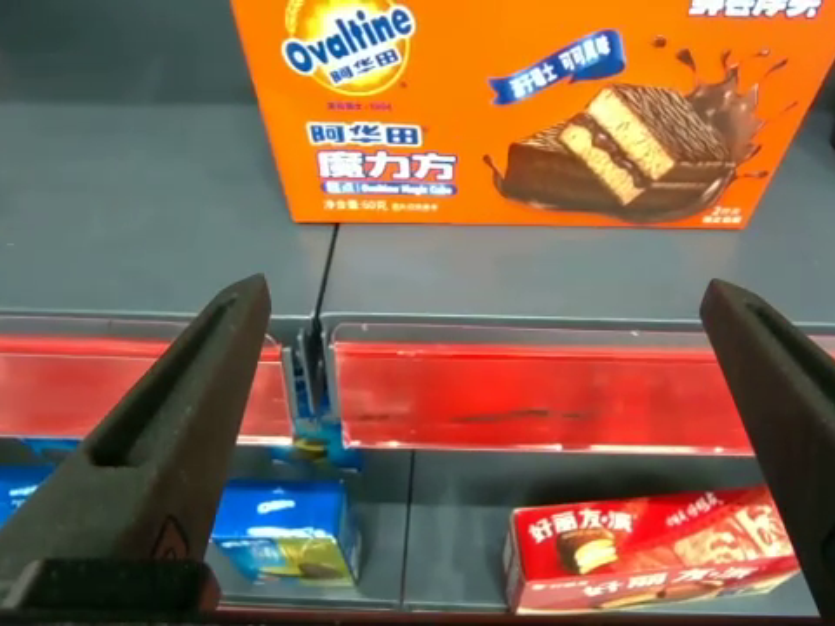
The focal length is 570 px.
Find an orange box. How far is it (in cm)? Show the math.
Pixel: (496, 112)
Opposite edges: (263, 113), (804, 113)
Span in the image = 804 - 263 = 541 px
Physical span: about 17.7 cm
Depth = focal length * physical span / span in the image = 570 * 17.7 / 541 = 18.6 cm
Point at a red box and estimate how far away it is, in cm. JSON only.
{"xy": [682, 546], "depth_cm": 43.5}
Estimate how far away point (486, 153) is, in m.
0.199
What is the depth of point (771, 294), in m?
0.199
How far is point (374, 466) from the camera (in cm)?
58.5
